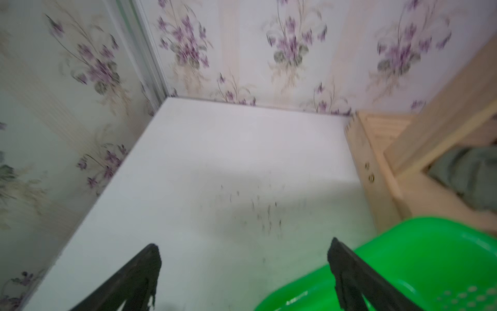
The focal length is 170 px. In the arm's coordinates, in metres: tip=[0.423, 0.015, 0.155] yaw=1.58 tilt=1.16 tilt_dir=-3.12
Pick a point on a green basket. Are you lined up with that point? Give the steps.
Green basket: at (433, 257)
Spot straight below the gripper: (249, 284)
Offset right in the picture ≈ 0.190 m
Offset up in the picture ≈ 0.014 m
Picture right, in the arm's axes = (cos(yaw), sin(yaw)) = (cos(1.58), sin(1.58)) = (-0.009, 1.000)
Picture up, in the arm's axes = (-sin(yaw), cos(yaw)) = (-1.000, -0.009)
Move = offset right × picture right + offset up × picture up = 0.190 × (-0.009, 1.000) + 0.014 × (-1.000, -0.009) = (-0.016, 0.190) m
Target = tip + move = (0.423, 0.015) + (-0.016, 0.190) = (0.407, 0.205) m
Length of the move = √((-0.016)² + 0.190²) = 0.191 m
Lined up (within 0.02 m)? 0.191 ≥ 0.02, so no
